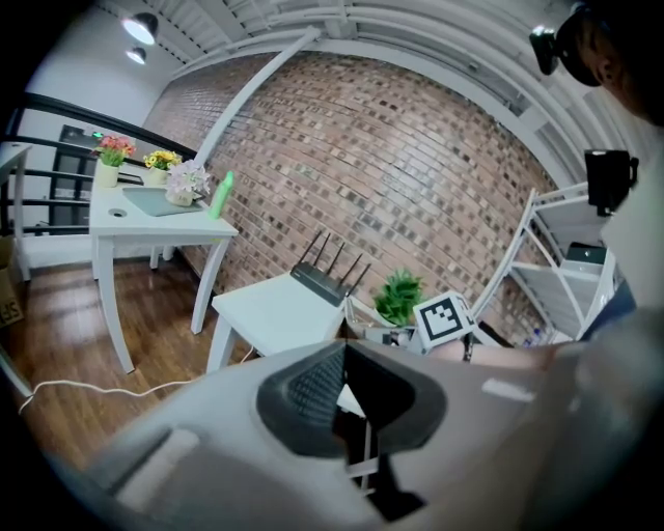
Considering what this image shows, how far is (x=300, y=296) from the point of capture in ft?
1.758

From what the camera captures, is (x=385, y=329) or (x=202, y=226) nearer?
(x=385, y=329)

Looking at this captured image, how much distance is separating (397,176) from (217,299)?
3.020 ft

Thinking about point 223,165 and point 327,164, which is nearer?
point 327,164

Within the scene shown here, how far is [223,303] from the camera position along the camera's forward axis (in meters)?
0.302

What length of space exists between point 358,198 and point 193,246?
140.0 centimetres

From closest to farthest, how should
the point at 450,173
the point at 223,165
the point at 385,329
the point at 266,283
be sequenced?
the point at 385,329
the point at 266,283
the point at 450,173
the point at 223,165

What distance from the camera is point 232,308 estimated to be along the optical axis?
310 millimetres

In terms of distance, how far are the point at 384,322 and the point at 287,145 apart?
1114mm

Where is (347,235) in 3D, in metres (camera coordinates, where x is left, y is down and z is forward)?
(-0.063, -0.151, 0.823)

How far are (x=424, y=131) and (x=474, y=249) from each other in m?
0.733

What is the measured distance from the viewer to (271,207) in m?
0.893

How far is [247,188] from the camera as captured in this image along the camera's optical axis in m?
0.914

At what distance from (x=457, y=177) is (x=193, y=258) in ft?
6.597

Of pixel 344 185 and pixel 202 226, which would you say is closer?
pixel 202 226

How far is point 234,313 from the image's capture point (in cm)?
30.2

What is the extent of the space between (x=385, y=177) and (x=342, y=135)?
1.214ft

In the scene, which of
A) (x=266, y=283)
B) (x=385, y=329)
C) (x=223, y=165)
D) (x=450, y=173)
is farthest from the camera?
(x=223, y=165)

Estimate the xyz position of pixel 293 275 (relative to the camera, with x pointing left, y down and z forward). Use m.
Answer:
(0.172, 0.045, 0.626)

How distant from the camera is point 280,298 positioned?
0.456 m

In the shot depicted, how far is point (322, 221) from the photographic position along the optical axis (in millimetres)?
840

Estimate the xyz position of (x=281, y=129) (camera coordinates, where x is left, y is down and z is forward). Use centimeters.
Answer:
(35.8, -91.0, 82.6)

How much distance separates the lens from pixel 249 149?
0.886 m
